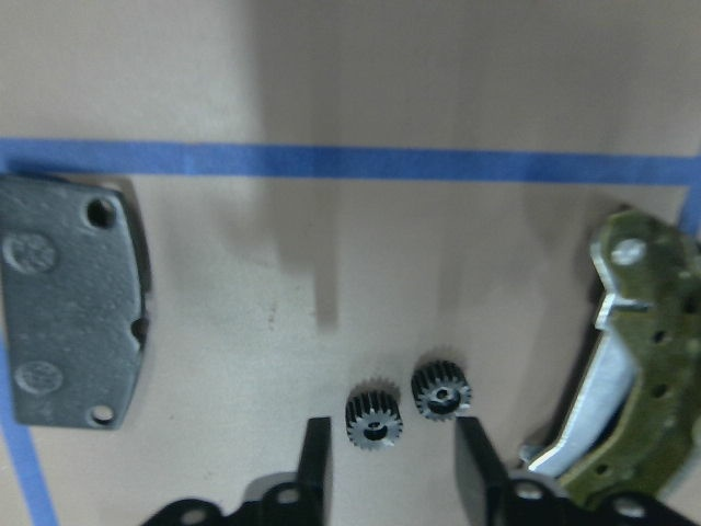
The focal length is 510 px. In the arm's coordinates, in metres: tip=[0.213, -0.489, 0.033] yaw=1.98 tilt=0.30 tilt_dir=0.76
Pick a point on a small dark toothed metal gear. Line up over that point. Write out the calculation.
Small dark toothed metal gear: pixel (441, 389)
Spot straight below the gripper: (375, 376)
Offset right in the image ~ 0.025 m
Offset up in the image ~ -0.004 m
Image right, in the arm's axes = (cos(yaw), sin(yaw)) = (cos(1.98), sin(1.98)) = (-0.398, 0.917)
Image up, in the arm's axes = (-sin(yaw), cos(yaw)) = (-0.917, -0.398)
Move = offset right * image right + offset up * image up = 0.025 * (-0.398, 0.917) + (-0.004) * (-0.917, -0.398) = (-0.006, 0.025) m
New position = tip + move = (0.213, -0.489) + (-0.006, 0.025) = (0.207, -0.464) m
Distance to move = sqrt((-0.006)**2 + 0.025**2) = 0.026 m
Lined up to begin with (within 0.02 m)? 0.026 >= 0.02, so no
